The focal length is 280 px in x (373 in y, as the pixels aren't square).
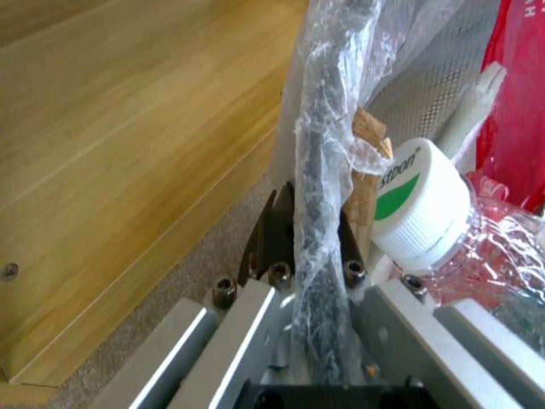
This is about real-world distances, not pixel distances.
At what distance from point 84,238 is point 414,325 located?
299 millimetres

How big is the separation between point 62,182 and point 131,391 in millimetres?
297

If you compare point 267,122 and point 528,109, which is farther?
point 267,122

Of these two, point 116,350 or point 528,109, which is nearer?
point 528,109

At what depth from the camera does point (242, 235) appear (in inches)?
15.94

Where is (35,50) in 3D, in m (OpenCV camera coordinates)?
(-0.295, -0.146, 0.341)

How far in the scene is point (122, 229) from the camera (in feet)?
0.929

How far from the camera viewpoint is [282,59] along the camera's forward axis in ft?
1.431

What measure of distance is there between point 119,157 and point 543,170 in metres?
0.367

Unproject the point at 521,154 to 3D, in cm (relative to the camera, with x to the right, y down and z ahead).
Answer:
(15.1, -2.3, 16.4)

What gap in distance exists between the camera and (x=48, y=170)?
29.0 centimetres

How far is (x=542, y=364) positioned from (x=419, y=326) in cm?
2.7

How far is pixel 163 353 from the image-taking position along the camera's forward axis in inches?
2.86

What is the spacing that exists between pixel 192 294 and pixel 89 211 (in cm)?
14.0

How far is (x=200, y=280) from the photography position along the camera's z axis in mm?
368

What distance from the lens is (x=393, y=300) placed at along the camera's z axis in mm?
84

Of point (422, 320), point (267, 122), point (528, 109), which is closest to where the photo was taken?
point (422, 320)

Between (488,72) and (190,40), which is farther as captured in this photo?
(190,40)

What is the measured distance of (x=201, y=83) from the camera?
0.377 m

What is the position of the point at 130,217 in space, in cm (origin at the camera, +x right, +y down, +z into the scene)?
(-14.9, 0.9, 28.9)

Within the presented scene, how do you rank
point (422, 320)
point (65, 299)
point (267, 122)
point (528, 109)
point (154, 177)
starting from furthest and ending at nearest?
point (267, 122), point (154, 177), point (65, 299), point (528, 109), point (422, 320)

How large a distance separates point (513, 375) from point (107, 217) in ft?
1.041

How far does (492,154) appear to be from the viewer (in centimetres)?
17.7
